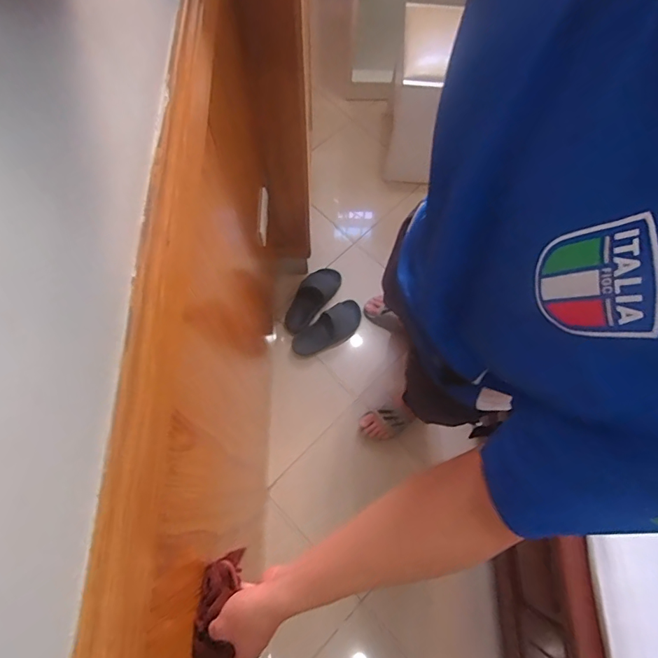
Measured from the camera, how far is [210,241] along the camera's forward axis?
1.39 metres

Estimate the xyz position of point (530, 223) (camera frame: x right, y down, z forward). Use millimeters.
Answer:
(121, -63, 267)

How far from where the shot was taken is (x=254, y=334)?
56.76 inches

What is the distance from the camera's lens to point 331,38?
154.6cm

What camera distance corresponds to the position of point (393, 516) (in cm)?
42.2

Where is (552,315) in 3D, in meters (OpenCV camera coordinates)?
(0.130, -0.008, 0.259)

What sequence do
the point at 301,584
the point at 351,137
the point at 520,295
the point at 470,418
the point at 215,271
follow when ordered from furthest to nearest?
the point at 351,137, the point at 215,271, the point at 470,418, the point at 301,584, the point at 520,295

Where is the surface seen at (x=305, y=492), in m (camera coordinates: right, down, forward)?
(-0.070, 0.486, 1.324)

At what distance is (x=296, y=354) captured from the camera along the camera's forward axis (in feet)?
4.77

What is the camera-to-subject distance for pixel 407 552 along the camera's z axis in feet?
1.31

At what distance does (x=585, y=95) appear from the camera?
0.22 metres

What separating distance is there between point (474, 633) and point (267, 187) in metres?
1.33

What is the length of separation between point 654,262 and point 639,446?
9.0 cm

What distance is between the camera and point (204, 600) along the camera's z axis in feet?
1.69

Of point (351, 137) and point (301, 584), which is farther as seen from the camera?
point (351, 137)

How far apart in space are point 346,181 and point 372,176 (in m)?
0.12

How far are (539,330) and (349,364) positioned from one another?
3.857 feet

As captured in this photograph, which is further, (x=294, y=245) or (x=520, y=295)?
(x=294, y=245)

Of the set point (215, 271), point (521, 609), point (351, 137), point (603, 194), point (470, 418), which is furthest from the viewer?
point (351, 137)

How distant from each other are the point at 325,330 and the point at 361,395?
240 mm

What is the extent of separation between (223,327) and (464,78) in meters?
1.20

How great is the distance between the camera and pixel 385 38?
1.59 m

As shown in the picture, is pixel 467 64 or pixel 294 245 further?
pixel 294 245
